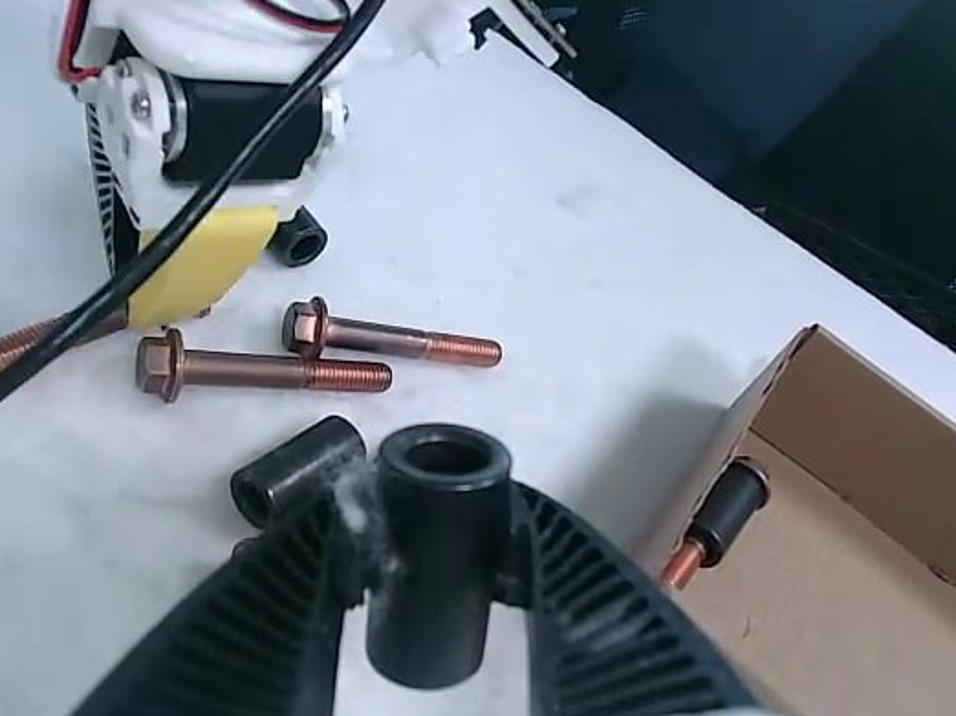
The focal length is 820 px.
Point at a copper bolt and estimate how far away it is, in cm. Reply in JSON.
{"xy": [310, 330], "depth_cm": 24.7}
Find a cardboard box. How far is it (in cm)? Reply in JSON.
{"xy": [876, 601], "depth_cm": 27.2}
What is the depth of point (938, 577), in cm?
29.1
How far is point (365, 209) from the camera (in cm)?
32.1
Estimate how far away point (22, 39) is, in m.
0.317
